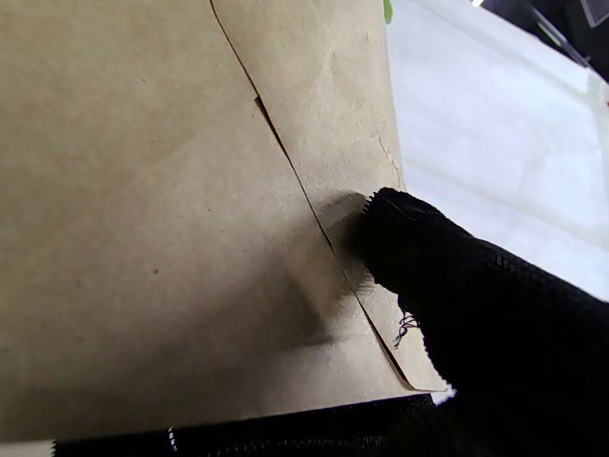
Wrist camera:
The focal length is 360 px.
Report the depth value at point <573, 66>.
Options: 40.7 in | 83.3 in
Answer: 40.7 in
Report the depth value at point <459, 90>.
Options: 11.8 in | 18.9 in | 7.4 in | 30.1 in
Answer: 30.1 in
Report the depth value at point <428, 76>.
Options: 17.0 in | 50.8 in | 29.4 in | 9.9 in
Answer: 29.4 in
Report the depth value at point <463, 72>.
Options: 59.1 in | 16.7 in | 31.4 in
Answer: 31.4 in
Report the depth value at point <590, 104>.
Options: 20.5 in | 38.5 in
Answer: 38.5 in
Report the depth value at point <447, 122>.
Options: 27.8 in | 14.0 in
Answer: 27.8 in
